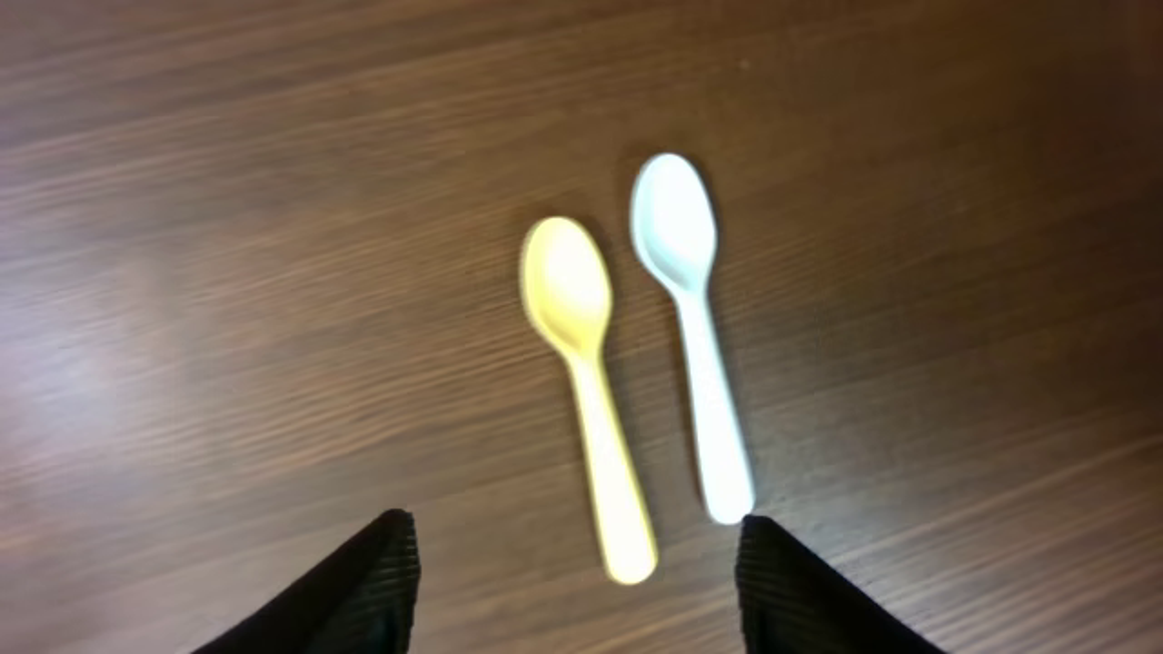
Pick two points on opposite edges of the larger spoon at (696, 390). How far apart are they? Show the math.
True span ≈ 15.6 cm
Edge pixels: (662, 154), (715, 519)
Span in pixels = sqrt((715 - 662)^2 + (519 - 154)^2) = 369 px
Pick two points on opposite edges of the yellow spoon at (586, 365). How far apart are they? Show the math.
True span ≈ 15.7 cm
Edge pixels: (545, 219), (647, 575)
Span in pixels = sqrt((647 - 545)^2 + (575 - 219)^2) = 370 px
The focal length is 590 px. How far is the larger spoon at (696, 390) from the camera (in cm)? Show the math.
Distance from the camera = focal length * true span / span in pixels = 590 * 15.6 / 369 = 24.9 cm
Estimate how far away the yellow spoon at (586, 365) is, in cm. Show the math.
Distance from the camera = focal length * true span / span in pixels = 590 * 15.7 / 370 = 25.0 cm
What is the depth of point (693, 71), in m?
0.24
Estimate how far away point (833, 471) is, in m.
0.27
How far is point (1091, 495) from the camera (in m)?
0.29
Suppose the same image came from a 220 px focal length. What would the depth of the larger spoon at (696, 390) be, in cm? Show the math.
Distance from the camera = focal length * true span / span in pixels = 220 * 15.6 / 369 = 9.3 cm
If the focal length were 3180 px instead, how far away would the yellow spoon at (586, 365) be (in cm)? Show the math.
Distance from the camera = focal length * true span / span in pixels = 3180 * 15.7 / 370 = 134.9 cm
